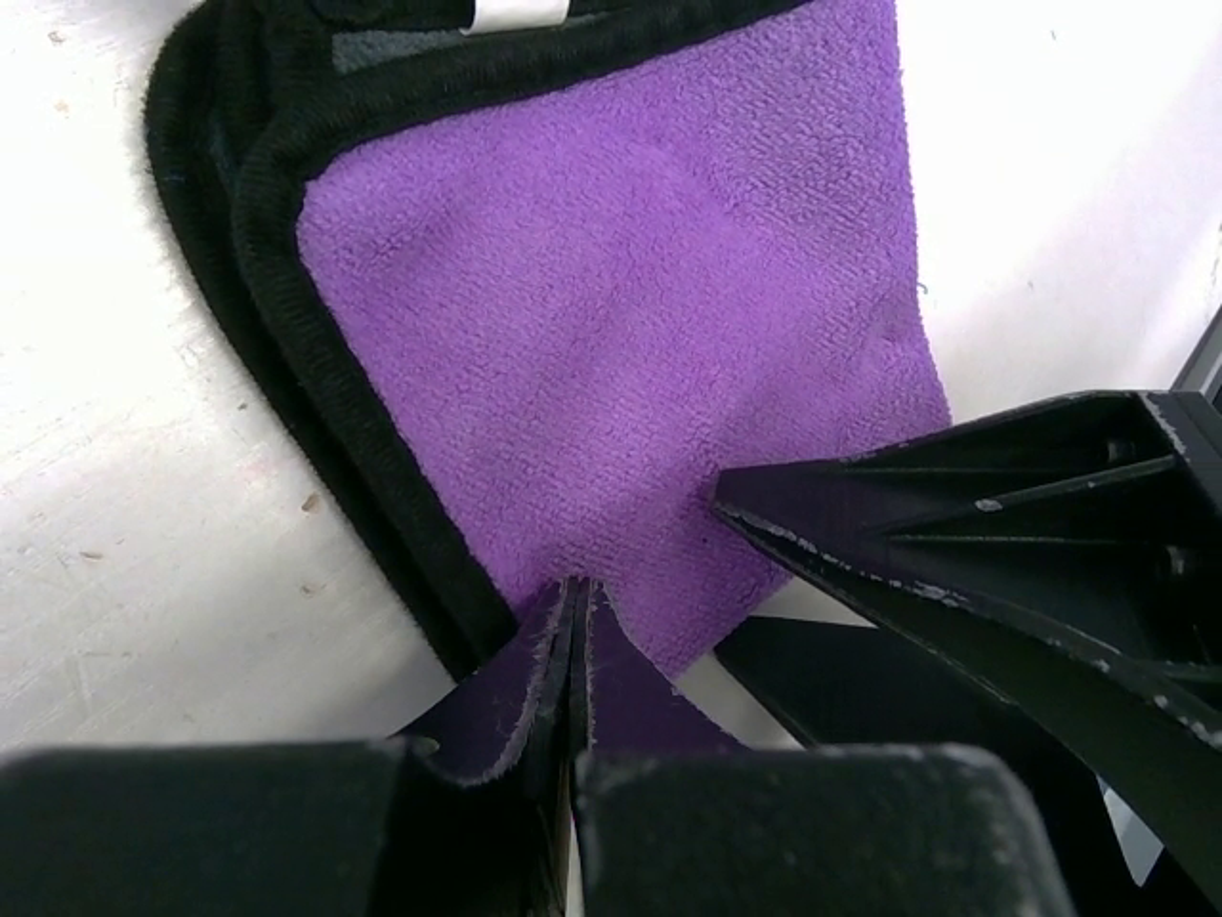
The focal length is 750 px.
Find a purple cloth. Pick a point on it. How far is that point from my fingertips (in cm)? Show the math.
Where the fingertips would meet: at (582, 588), depth: about 14.8 cm
Purple cloth: at (625, 285), depth: about 15.0 cm
Ahead = object depth - fingertip depth = 15.0 - 14.8 = 0.2 cm
Right of the fingertips: about 0.9 cm
Down from the fingertips: about -6.0 cm
Straight-line distance = sqrt(ahead^2 + right^2 + down^2) = sqrt(0.2^2 + 0.9^2 + (-6.0)^2) = 6.1 cm
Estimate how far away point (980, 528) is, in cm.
12.6
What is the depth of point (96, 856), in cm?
3.0
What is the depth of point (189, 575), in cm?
12.3
